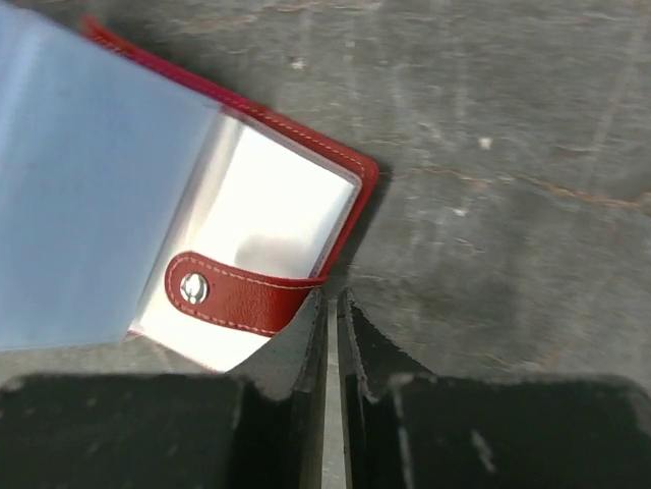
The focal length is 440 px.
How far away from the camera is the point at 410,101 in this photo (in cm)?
14.9

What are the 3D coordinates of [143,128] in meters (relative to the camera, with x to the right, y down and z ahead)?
(-0.058, -0.037, 0.141)

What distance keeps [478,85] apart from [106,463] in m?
0.145

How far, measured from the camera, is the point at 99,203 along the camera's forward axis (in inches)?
5.66

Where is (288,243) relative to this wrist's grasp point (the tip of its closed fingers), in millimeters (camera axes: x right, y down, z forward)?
(-15, -17, 3)

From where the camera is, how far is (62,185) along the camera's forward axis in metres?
0.136

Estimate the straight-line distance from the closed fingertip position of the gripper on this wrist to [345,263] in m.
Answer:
0.017

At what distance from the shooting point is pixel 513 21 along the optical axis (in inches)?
5.38

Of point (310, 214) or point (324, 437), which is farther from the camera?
point (310, 214)

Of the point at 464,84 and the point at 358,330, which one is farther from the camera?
the point at 464,84

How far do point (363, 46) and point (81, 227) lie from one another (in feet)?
0.368

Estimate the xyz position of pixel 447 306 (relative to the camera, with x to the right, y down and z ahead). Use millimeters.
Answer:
(43, 21, 152)

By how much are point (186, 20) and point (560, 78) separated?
0.137m

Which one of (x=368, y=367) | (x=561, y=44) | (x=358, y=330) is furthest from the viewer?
(x=561, y=44)

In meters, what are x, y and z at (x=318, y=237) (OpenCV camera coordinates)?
(-0.002, -0.002, 0.149)

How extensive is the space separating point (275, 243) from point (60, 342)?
85 mm

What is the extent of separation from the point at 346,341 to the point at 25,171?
4.17 inches

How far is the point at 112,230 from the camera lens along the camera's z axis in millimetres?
150

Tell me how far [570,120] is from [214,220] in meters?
0.123

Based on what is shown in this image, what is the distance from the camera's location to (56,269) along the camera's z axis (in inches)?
5.73

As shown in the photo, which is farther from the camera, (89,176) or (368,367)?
(89,176)

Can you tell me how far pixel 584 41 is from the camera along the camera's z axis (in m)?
0.131

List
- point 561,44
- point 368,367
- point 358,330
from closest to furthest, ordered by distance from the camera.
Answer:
point 368,367
point 358,330
point 561,44

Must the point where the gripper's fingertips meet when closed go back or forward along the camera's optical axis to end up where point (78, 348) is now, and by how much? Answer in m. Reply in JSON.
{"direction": "forward", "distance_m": 0.056}

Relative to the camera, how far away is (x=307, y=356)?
8.8cm

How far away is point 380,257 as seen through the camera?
0.157 m

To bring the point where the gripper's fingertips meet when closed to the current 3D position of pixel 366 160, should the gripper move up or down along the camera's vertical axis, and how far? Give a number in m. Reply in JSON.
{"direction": "up", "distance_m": 0.047}
